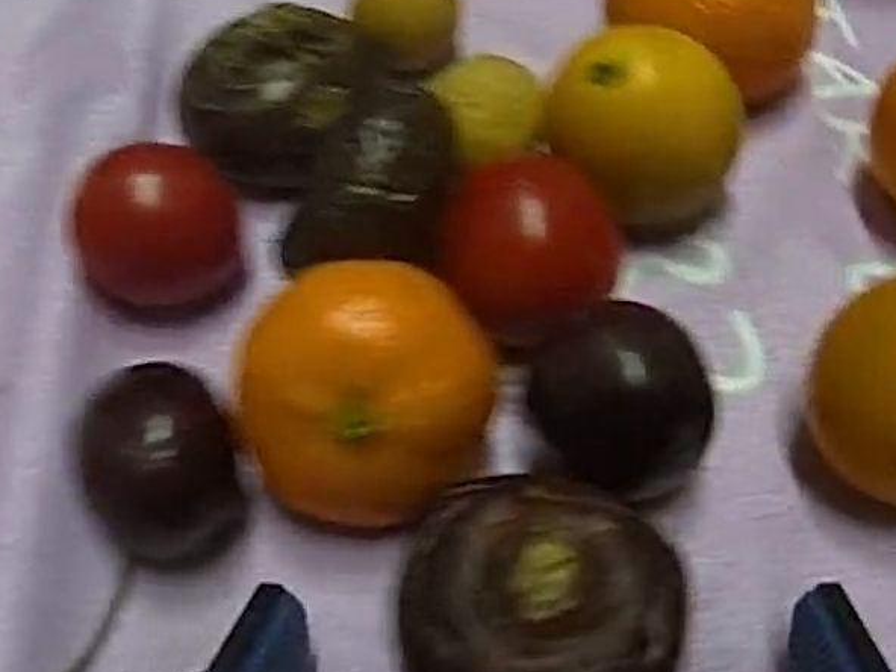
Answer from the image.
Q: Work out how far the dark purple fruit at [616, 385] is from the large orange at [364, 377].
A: 3.4 centimetres
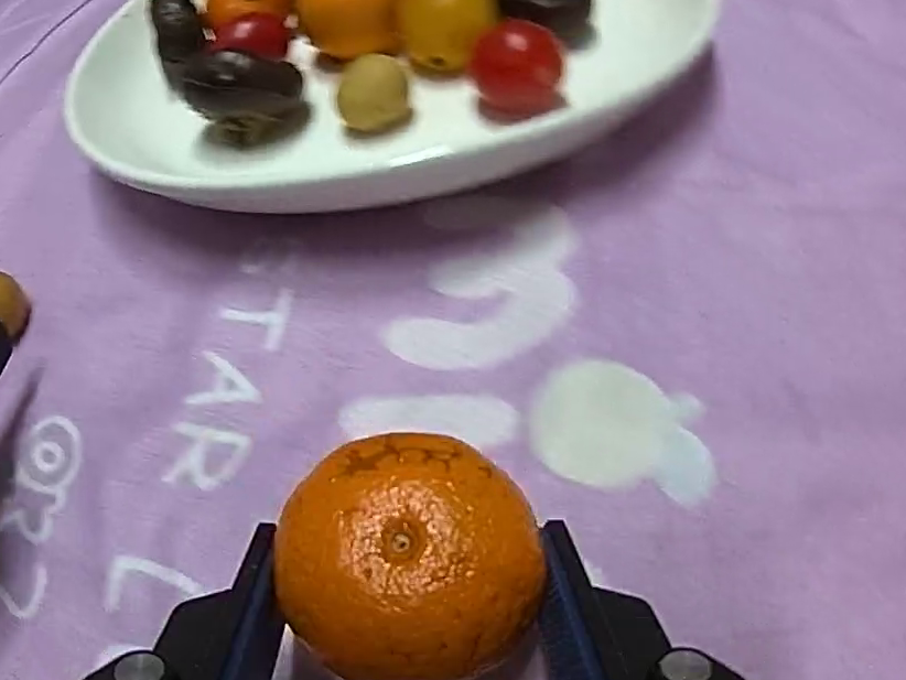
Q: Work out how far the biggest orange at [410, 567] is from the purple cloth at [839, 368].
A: 11.8 centimetres
